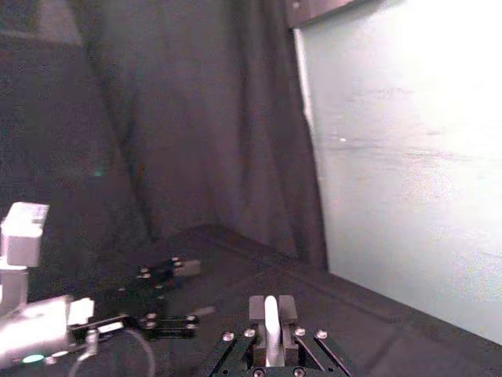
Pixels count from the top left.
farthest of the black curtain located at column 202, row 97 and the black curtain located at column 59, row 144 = The black curtain located at column 202, row 97
